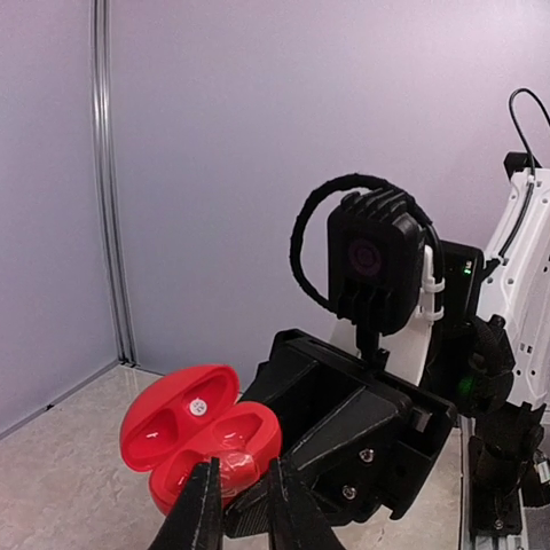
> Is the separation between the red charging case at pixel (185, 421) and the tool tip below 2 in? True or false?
True
